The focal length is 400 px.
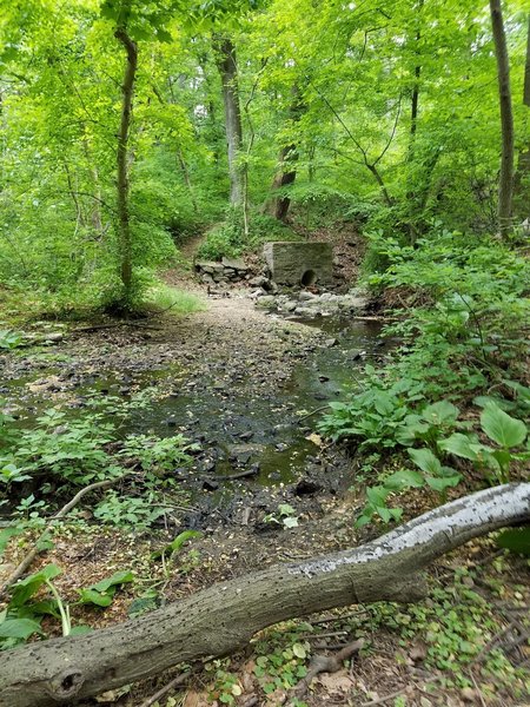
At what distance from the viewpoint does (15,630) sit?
4.43 feet

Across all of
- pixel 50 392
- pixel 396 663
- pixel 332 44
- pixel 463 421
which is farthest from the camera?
pixel 332 44

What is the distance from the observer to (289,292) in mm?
12555

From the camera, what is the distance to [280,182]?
15.3 metres

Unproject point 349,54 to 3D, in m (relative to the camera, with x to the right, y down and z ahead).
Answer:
(1.76, -6.23, 8.26)

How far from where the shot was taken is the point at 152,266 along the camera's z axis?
26.9 ft

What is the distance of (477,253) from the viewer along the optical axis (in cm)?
359

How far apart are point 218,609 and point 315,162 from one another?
11.8m

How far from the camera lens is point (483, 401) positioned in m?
2.60

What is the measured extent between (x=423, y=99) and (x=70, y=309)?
8.47 meters

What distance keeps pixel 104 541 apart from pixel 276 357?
14.7 feet

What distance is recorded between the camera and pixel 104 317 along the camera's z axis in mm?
8047

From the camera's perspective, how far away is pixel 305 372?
5.79 m

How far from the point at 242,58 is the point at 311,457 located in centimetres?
1649

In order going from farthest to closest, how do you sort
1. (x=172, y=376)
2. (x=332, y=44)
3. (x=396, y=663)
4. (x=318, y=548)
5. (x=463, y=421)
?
(x=332, y=44) > (x=172, y=376) > (x=463, y=421) > (x=318, y=548) > (x=396, y=663)

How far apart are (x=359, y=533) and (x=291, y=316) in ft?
25.4

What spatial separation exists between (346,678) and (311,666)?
0.41ft

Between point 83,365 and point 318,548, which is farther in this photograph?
point 83,365

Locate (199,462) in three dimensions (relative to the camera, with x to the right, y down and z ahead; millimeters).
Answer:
(-571, 951, 3457)

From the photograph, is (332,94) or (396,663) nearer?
(396,663)

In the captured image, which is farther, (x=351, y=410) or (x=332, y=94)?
(x=332, y=94)

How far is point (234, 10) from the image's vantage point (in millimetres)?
3422

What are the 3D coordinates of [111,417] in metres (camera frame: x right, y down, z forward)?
(-1.59, 0.67, 4.11)
